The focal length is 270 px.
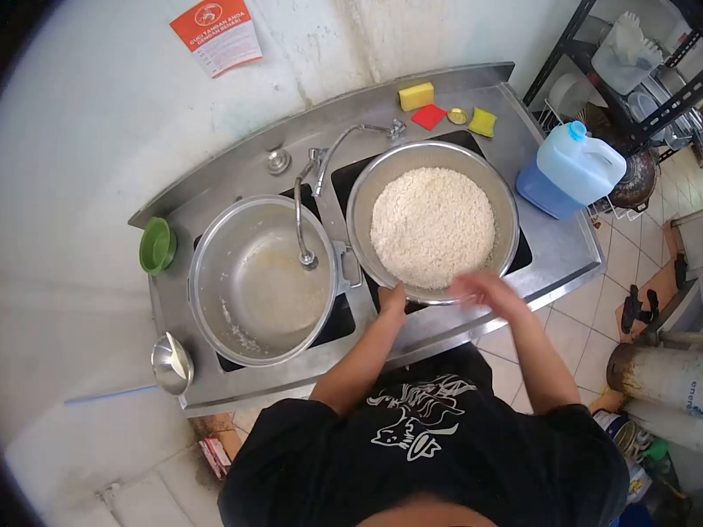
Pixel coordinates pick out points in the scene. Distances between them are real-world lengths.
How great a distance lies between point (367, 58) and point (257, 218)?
1.992 feet

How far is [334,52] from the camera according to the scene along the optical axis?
1.757 ft

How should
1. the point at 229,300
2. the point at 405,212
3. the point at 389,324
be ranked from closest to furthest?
1. the point at 389,324
2. the point at 405,212
3. the point at 229,300

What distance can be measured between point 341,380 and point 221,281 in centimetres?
61.8

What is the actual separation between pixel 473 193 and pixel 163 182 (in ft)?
3.289

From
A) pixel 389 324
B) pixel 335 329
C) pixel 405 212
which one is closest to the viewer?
pixel 389 324

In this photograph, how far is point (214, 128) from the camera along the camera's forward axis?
635 mm

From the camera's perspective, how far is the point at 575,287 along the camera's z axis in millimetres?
600

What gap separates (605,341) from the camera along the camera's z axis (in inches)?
46.91

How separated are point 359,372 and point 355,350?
49mm

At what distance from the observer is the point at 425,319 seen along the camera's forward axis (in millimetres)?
643

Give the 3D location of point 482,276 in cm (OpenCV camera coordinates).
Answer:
(23.3, 2.1, 44.0)

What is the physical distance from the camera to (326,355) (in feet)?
2.169

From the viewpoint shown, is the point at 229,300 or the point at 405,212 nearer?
the point at 405,212

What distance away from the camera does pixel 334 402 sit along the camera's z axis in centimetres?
43.3

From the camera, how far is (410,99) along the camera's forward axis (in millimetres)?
712

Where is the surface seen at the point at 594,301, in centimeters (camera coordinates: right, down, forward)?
(161.2, 24.1, 124.1)

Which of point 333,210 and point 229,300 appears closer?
point 333,210

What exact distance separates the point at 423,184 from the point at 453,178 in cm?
9.9

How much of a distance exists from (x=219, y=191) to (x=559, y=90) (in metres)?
1.250

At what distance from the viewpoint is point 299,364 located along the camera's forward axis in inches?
26.20

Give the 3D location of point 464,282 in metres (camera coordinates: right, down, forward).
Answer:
(0.215, 0.035, 0.485)
